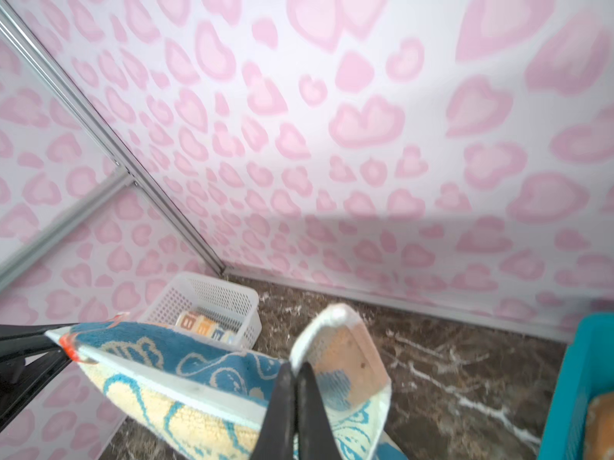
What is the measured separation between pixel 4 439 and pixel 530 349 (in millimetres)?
988

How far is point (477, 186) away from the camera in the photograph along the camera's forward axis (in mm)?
344

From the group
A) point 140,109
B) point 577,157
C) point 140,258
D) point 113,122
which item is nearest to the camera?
point 577,157

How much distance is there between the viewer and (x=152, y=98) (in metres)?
0.473

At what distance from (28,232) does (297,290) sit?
1.947 feet

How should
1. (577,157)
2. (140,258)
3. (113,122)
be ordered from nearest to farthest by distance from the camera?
(577,157) < (113,122) < (140,258)

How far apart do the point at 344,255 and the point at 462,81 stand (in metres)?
0.354

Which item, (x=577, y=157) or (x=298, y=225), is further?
(x=298, y=225)

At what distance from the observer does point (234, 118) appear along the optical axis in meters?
0.430

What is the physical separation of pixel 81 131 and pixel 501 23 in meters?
0.761

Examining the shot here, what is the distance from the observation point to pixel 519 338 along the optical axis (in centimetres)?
44.4

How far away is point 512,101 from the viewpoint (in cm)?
27.1

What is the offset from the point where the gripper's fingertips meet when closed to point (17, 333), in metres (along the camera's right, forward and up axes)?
(-0.191, 0.071, -0.015)

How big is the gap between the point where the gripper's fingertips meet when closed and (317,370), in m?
0.011

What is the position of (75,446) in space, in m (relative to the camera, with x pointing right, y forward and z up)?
(-0.549, 0.578, -0.479)

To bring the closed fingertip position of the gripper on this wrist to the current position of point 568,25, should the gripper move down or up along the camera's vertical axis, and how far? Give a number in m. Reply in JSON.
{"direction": "up", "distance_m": 0.208}

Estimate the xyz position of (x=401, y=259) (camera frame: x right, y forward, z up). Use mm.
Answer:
(177, 498, -53)

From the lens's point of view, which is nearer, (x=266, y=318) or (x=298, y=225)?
(x=298, y=225)

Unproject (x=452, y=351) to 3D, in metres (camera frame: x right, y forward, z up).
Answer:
(0.253, 0.465, -0.199)

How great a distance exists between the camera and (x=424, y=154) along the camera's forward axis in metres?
0.344

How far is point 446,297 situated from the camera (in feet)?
1.697

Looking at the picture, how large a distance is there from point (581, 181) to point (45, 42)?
34.88 inches

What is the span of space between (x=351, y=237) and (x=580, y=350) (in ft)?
1.070

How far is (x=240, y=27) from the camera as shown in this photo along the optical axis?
1.079ft

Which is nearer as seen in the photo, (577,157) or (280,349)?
(577,157)

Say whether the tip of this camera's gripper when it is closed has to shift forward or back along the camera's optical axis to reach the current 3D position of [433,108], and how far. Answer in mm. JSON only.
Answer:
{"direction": "forward", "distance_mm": 210}

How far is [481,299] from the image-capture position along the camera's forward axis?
1.571ft
